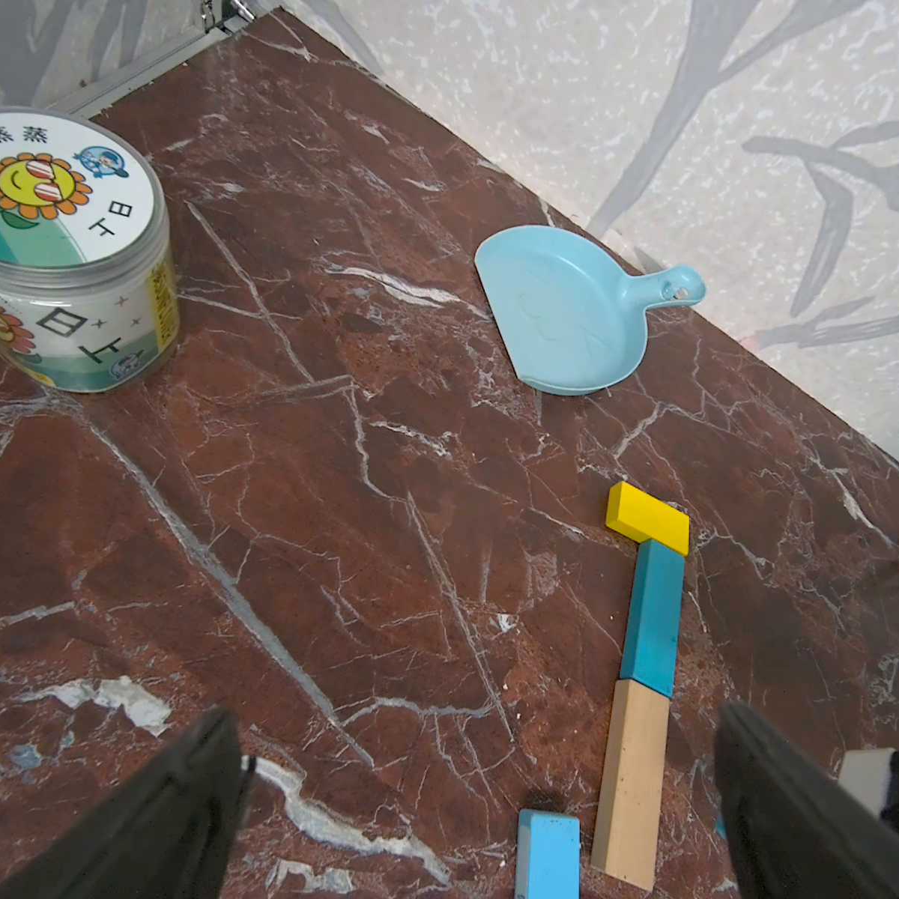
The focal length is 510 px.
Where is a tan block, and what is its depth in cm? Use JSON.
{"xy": [630, 797], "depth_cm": 27.2}
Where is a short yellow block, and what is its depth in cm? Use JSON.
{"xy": [640, 516], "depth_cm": 35.4}
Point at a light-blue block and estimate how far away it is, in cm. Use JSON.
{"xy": [545, 831], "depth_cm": 24.9}
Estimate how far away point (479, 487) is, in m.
0.329
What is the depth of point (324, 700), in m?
0.246
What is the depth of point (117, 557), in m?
0.235
